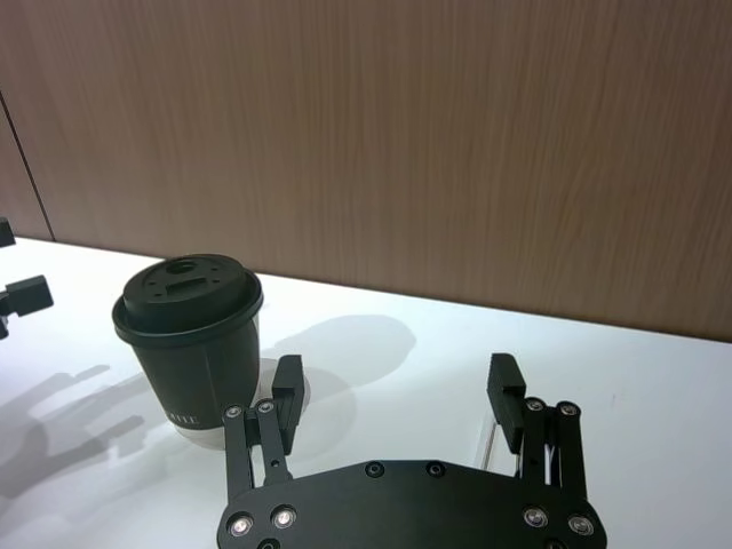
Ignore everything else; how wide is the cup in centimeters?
7.7 cm
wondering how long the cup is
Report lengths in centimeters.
11.9 cm
